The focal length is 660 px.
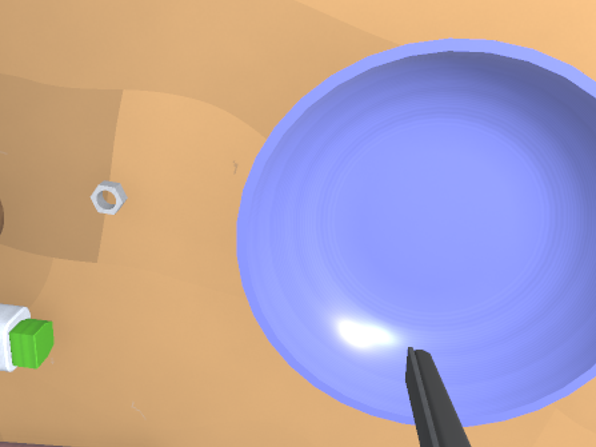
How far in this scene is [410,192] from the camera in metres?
0.20

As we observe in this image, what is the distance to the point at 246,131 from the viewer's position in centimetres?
20.4

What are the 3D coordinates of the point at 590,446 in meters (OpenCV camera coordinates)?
(0.102, 0.078, 0.232)

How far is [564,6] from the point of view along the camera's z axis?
0.596 feet

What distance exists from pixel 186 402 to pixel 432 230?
0.11 meters

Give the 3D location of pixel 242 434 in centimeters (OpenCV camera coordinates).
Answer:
(-2.1, 8.0, 24.8)

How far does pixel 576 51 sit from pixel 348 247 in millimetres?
86

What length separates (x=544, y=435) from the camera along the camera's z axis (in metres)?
0.23

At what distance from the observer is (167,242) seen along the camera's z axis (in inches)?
8.73

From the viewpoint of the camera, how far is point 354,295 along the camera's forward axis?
0.21 meters

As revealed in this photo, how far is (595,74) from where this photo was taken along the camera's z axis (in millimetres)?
187

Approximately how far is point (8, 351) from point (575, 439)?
20.0 centimetres

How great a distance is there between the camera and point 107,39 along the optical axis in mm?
199

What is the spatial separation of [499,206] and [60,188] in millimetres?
142

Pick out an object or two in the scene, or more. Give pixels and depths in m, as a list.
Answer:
- bowl (454, 228): 0.204 m
- nut (100, 200): 0.216 m
